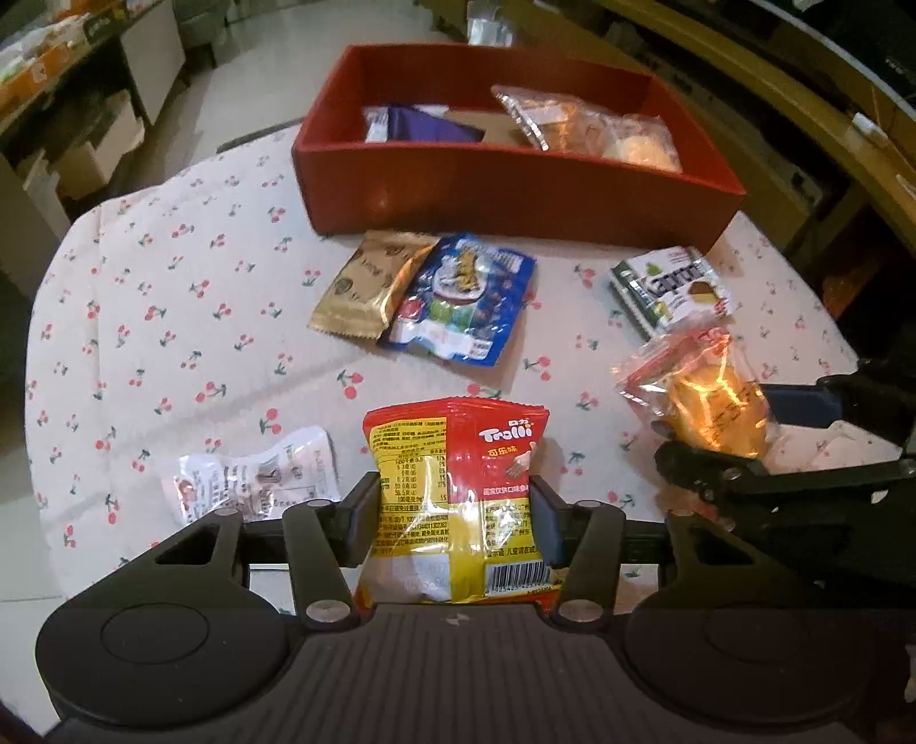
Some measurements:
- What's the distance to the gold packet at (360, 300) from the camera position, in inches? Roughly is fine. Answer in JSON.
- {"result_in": 9}
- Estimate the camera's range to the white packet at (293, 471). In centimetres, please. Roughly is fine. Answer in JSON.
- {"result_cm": 18}
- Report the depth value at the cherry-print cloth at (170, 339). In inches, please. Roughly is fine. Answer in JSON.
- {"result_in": 8}
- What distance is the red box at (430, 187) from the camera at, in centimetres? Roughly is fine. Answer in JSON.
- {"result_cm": 23}
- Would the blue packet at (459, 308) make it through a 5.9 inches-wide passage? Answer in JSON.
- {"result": true}
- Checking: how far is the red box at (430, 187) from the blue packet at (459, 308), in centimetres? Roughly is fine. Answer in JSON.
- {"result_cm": 8}
